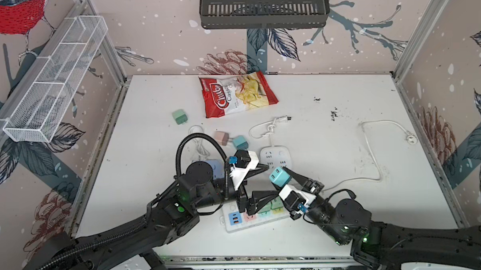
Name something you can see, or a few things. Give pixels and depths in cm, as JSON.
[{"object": "red chips bag", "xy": [221, 95], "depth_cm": 109.9}, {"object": "white power strip cable", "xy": [411, 139], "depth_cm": 100.5}, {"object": "white socket cable with plug", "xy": [259, 130], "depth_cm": 105.4}]
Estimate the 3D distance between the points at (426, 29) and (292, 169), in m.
0.718
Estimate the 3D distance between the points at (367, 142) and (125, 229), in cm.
77.8
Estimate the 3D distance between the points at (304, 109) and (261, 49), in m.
0.298
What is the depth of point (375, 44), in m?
1.162
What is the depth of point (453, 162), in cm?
94.2
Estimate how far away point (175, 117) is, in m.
1.081
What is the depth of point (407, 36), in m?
1.131
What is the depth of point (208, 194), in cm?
62.7
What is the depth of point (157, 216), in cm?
57.9
